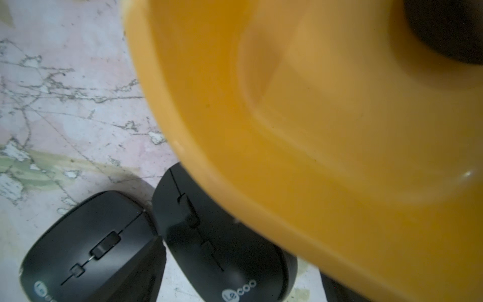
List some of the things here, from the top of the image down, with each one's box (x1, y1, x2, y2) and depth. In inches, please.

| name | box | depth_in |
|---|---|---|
| black computer mouse | [152, 163, 297, 302] | 3.3 |
| black computer mouse | [20, 191, 166, 302] | 3.9 |

